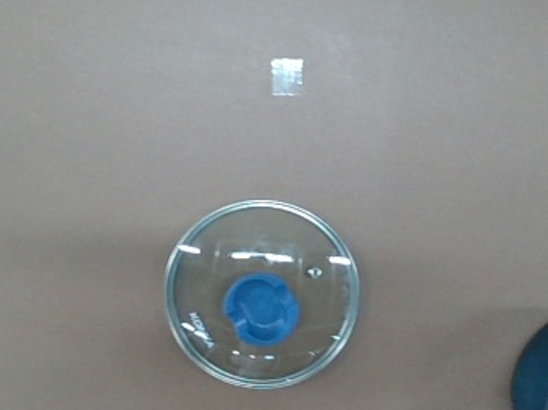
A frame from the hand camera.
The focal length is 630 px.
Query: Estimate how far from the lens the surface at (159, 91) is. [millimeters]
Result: About 531 mm.
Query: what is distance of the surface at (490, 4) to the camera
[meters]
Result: About 0.527 m.
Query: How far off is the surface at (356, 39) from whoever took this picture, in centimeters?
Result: About 52.9 cm.
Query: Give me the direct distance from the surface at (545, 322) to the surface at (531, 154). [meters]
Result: About 0.150 m.
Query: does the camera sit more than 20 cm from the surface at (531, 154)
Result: Yep.
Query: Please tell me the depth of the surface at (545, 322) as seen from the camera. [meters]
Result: About 0.559 m.
